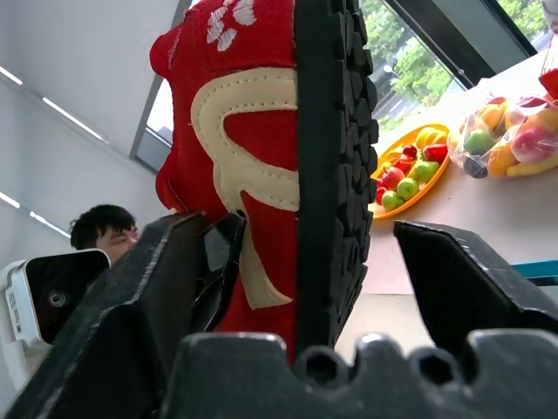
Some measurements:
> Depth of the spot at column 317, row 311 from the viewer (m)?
roughly 0.103 meters
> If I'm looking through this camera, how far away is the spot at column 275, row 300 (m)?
roughly 0.112 meters
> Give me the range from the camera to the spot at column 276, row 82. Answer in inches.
roughly 3.6 inches
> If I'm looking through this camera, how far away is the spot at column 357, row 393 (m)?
roughly 0.047 meters
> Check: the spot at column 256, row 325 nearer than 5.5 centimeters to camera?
no
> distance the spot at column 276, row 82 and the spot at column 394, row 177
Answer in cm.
roughly 46.1 centimeters
